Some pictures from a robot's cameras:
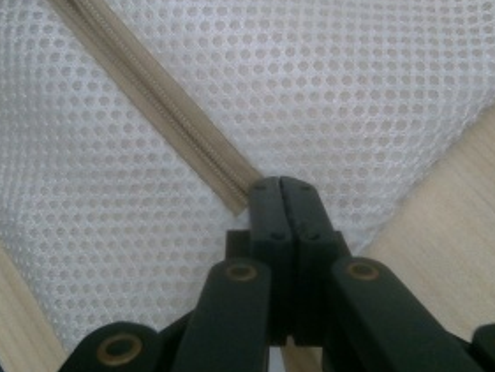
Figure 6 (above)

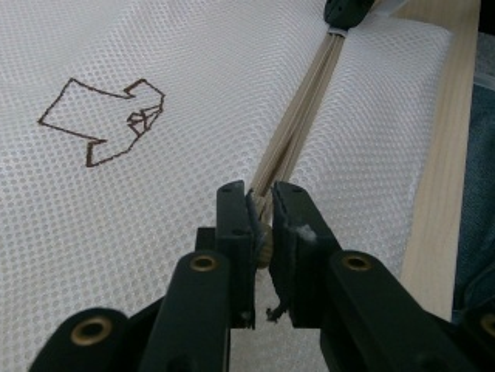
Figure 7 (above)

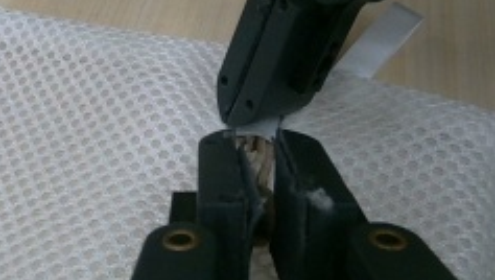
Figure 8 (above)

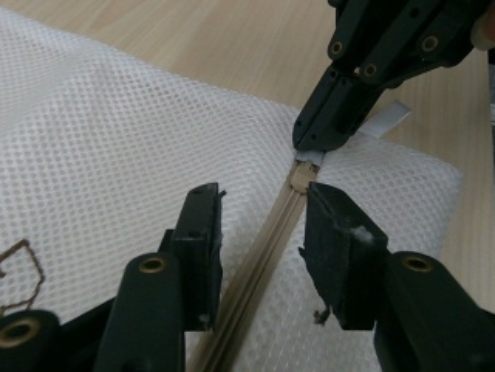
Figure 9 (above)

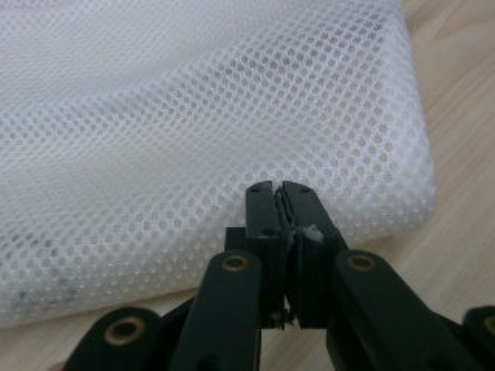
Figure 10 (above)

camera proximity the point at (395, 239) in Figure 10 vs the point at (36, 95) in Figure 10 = the point at (395, 239) in Figure 10
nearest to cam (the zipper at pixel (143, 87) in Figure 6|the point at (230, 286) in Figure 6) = the point at (230, 286) in Figure 6
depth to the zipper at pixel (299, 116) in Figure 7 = 19.2 cm
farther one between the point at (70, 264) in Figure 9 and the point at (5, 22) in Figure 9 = the point at (5, 22) in Figure 9
